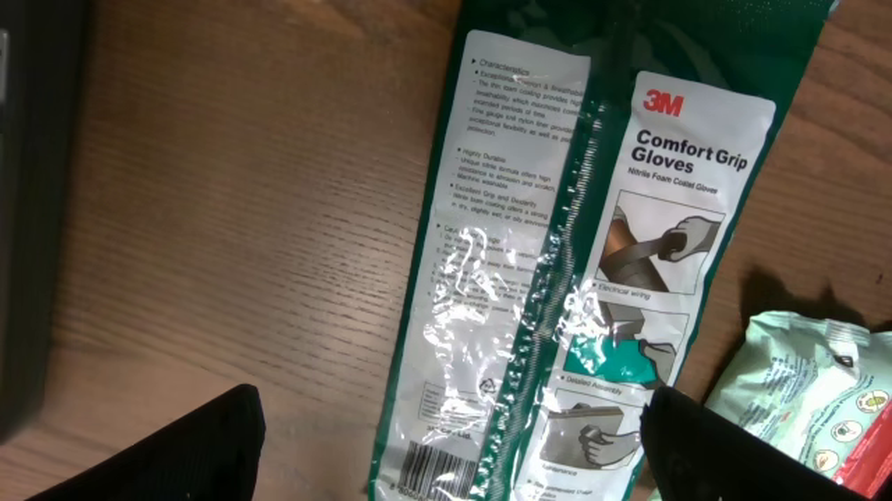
left/right shift for the package at 618,99: Right by 67 millimetres
three-part end effector move to the barcode at 438,473: Left by 5 millimetres, down by 130 millimetres, forward by 84 millimetres
gripper advance to level with the package at 618,99: 116 millimetres
up-down alignment to the package at 618,99, tool frame: Up by 48 millimetres
